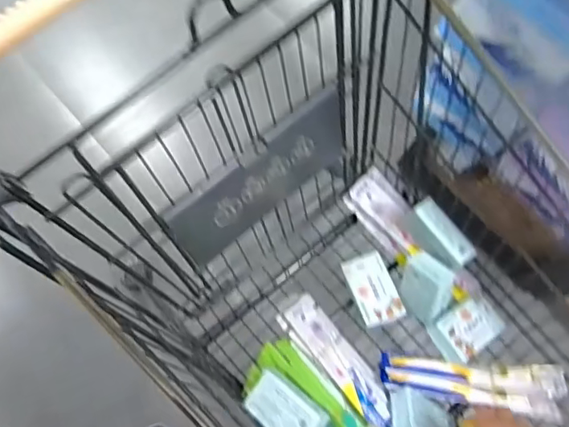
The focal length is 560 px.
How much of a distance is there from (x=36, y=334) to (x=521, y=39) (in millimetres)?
1126

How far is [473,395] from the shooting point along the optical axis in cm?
76.5

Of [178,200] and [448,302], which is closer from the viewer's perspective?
[178,200]

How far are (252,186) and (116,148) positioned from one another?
218 millimetres

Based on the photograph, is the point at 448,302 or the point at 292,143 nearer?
the point at 292,143

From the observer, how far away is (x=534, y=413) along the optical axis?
75.5 cm

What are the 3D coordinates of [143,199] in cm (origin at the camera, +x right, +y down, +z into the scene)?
(-14.5, -1.4, 56.2)

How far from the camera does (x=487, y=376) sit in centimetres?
77.1

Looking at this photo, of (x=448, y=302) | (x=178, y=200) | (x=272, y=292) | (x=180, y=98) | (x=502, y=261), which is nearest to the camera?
(x=180, y=98)

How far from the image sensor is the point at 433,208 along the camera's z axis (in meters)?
0.790

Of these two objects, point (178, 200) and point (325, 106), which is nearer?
point (178, 200)

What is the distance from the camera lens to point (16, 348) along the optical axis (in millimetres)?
1241

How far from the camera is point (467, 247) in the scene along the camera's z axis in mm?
782

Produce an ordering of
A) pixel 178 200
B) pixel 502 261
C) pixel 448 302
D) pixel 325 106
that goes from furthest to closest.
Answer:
pixel 502 261, pixel 448 302, pixel 325 106, pixel 178 200

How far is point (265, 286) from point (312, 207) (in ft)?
0.487

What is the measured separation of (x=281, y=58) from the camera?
558 millimetres

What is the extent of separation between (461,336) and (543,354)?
11.2 centimetres

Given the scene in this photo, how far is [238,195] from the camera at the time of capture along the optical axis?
667 millimetres

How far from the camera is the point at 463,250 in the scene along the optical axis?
0.779m

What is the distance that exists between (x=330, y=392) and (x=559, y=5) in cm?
52.9

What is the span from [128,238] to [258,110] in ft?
0.657

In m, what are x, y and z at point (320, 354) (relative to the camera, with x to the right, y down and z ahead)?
(0.047, 0.193, 0.781)

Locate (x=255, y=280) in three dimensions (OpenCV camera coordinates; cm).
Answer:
(-4.8, 10.6, 88.9)
